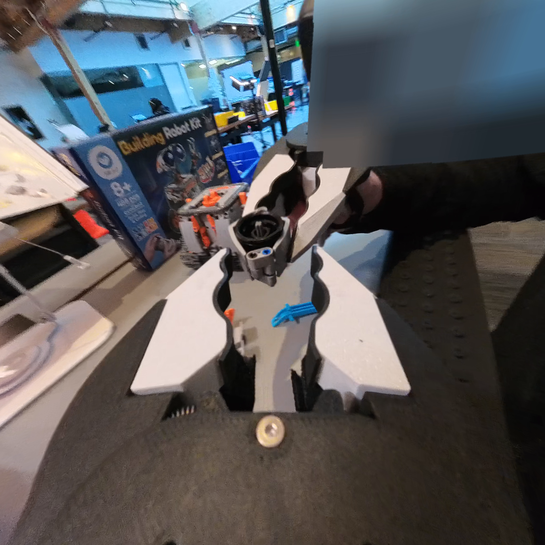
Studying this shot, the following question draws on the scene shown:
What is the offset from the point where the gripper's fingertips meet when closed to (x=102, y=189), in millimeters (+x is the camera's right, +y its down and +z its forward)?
(-260, -111, 197)

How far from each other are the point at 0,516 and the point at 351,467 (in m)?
0.335

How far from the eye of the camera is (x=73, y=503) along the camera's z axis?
0.040 metres

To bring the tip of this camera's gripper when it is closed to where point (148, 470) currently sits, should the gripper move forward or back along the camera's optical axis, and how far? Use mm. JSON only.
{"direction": "back", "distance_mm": 108}

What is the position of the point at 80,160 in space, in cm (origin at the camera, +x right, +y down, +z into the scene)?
(-26.7, -15.6, 31.8)

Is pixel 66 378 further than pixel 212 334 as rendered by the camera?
Yes

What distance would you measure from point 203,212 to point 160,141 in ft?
0.667

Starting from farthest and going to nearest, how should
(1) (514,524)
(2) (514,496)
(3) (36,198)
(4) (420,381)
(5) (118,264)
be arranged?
1. (5) (118,264)
2. (3) (36,198)
3. (2) (514,496)
4. (4) (420,381)
5. (1) (514,524)

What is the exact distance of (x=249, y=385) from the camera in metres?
0.226

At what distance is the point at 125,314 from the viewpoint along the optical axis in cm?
36.5

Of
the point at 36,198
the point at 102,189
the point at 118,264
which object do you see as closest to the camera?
the point at 36,198

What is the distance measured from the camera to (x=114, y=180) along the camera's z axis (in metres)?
0.361

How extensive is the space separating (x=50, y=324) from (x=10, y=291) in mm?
1116

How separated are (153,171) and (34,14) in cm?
732.6

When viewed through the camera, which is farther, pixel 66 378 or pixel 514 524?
pixel 66 378

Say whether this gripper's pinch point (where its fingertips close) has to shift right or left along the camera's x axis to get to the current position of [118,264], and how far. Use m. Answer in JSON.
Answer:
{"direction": "left", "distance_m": 0.342}

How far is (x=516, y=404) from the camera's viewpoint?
0.578 feet

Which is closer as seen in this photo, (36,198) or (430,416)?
(430,416)

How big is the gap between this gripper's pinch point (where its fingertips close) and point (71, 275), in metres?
0.578

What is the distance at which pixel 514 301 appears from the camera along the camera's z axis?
0.770 ft

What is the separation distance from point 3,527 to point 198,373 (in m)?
0.297

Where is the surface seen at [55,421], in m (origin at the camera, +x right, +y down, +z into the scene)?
(-0.238, 0.163, 0.251)

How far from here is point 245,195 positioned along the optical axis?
34.0cm

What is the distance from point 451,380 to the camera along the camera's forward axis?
63 millimetres

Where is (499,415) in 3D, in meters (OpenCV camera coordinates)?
(0.158, 0.100, 0.159)

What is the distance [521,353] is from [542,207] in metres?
0.198

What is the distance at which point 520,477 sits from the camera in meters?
0.148
